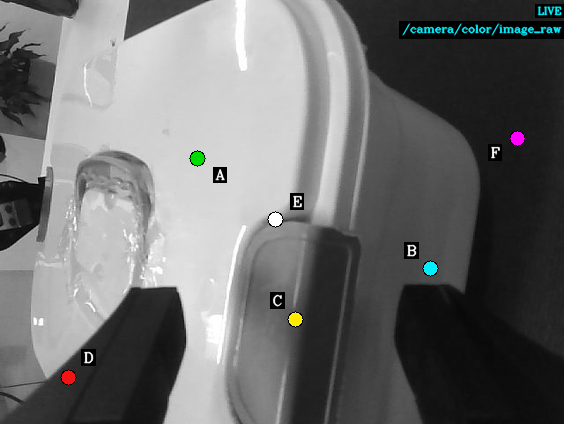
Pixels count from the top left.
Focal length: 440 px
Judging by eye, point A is 17.2 cm from the camera.
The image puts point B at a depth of 18.8 cm.
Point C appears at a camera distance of 11.7 cm.
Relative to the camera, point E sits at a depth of 13.1 cm.
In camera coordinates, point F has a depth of 22.8 cm.
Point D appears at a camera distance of 7.3 cm.
